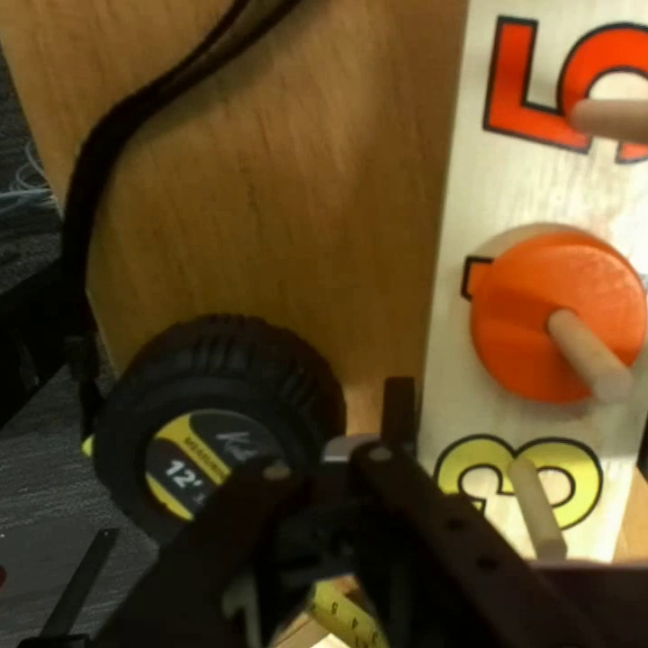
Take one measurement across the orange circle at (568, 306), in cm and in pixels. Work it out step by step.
Physical span ~ 3.7 cm
Endpoints: (487, 368), (628, 262)
Apparent span = sqrt((628 - 487)**2 + (368 - 262)**2) = 176 px
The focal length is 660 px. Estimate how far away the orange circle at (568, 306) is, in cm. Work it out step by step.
Depth = focal length * physical span / apparent span = 660 * 3.7 / 176 = 13.9 cm
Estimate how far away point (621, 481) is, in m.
0.164
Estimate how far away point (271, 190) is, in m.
0.183
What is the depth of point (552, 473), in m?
0.162
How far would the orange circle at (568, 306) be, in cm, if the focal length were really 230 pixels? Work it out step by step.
Depth = focal length * physical span / apparent span = 230 * 3.7 / 176 = 4.8 cm
